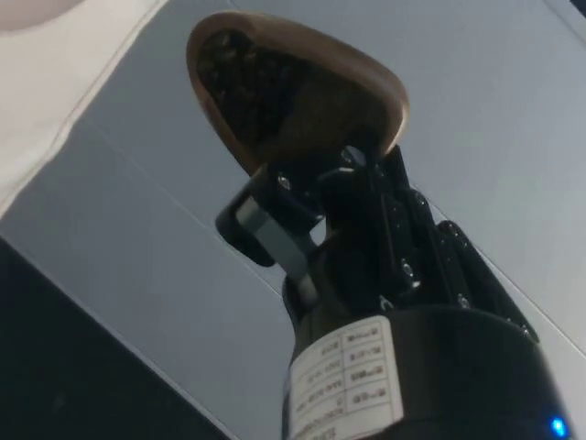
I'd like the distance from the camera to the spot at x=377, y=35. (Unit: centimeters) 111.4
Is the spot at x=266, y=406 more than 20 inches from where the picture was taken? Yes.
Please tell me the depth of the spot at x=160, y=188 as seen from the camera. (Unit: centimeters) 129.5
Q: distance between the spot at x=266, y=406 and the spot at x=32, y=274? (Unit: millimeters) 703
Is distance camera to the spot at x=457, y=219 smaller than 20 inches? No.
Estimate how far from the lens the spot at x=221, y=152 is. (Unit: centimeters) 123.5
